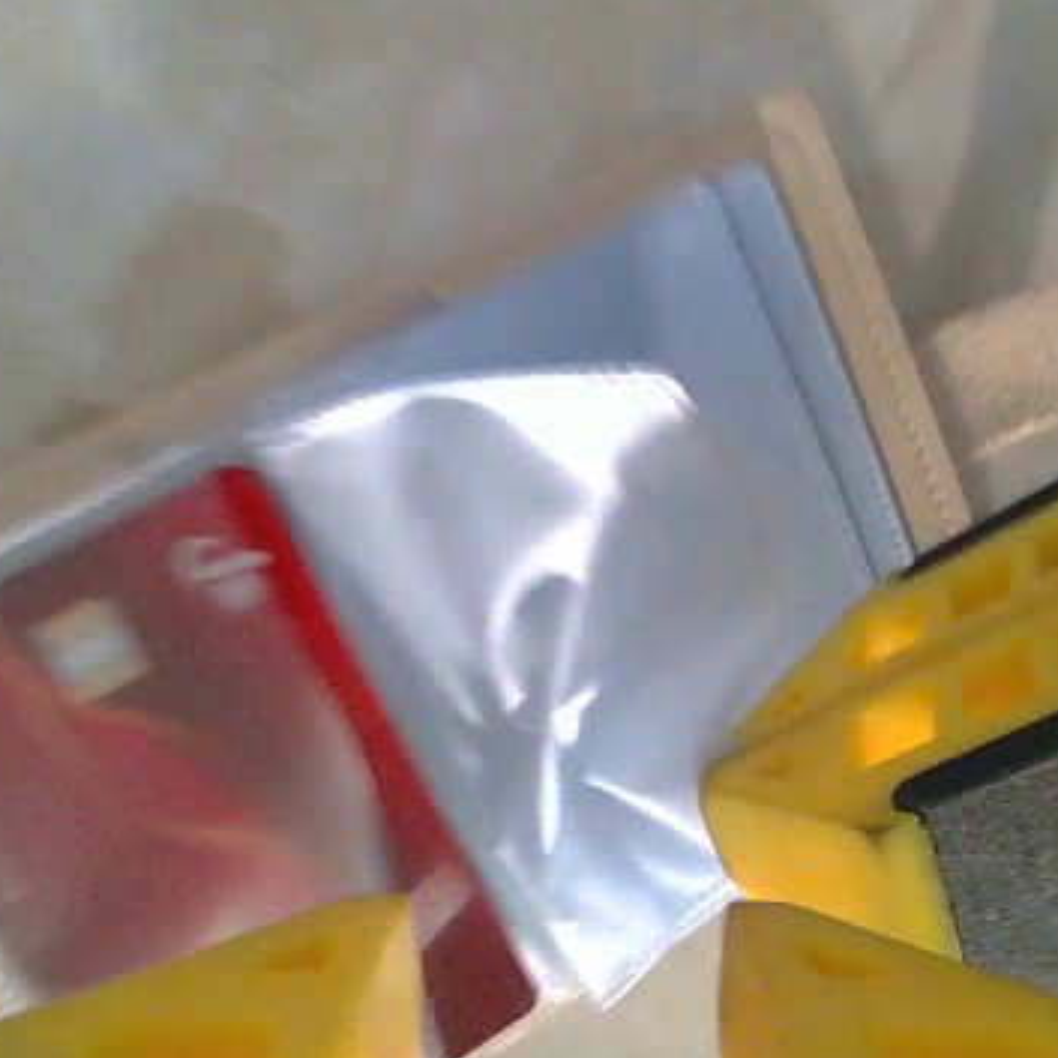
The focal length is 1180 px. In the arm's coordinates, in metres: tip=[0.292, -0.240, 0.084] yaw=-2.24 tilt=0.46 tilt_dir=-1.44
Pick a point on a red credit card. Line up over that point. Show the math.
Red credit card: pixel (142, 744)
Where the gripper would land: (399, 722)
Offset right in the image ≈ -0.032 m
Offset up in the image ≈ 0.000 m
Image right, in the arm's axes = (cos(yaw), sin(yaw)) = (cos(-2.24), sin(-2.24)) = (-0.620, -0.784)
Image up, in the arm's axes = (-sin(yaw), cos(yaw)) = (0.784, -0.620)
Move = offset right · image right + offset up · image up = -0.032 · (-0.620, -0.784) + 0.000 · (0.784, -0.620) = (0.020, 0.025) m
Goal = tip + move = (0.292, -0.240) + (0.020, 0.025) = (0.312, -0.215) m
Distance to move = √(0.020² + 0.025²) = 0.032 m
Already lined up (within 0.02 m)? 0.032 ≥ 0.02, so no
